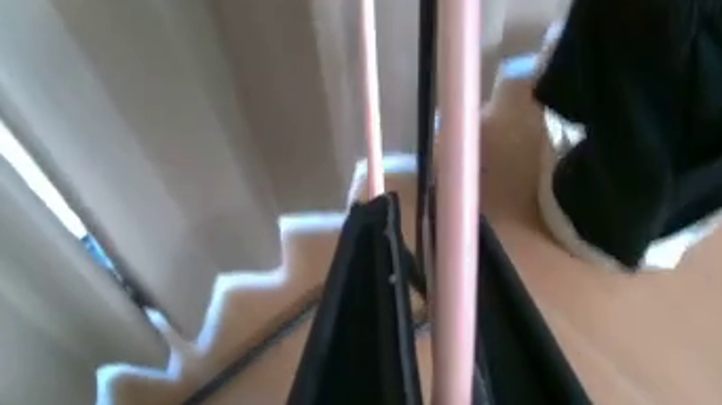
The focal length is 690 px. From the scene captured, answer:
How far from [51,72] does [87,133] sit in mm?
98

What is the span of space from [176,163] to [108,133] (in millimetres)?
140

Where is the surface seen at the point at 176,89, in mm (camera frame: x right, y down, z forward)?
(-227, -138, 861)

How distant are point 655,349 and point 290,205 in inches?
27.66

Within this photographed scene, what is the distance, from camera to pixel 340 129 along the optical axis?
116.0 centimetres

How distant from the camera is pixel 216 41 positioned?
3.011 feet

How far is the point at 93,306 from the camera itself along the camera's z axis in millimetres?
1010

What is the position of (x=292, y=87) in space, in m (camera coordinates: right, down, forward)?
(-0.100, -0.168, 1.029)

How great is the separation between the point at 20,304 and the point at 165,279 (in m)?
0.210

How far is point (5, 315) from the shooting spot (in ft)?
3.119

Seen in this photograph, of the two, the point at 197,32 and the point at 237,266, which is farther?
the point at 237,266

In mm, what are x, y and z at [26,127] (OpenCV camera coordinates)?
(-344, -76, 715)

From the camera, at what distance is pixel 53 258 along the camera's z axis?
888 mm

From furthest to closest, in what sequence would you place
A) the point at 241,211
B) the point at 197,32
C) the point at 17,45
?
the point at 241,211
the point at 197,32
the point at 17,45

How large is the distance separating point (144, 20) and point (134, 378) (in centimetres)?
72.1

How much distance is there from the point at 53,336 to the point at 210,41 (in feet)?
1.747

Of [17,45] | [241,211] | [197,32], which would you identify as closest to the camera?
[17,45]

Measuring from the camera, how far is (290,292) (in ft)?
4.255

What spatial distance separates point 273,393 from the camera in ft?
3.919

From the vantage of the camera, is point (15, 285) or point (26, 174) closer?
point (26, 174)

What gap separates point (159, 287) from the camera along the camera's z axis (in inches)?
41.76

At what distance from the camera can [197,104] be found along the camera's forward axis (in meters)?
0.893
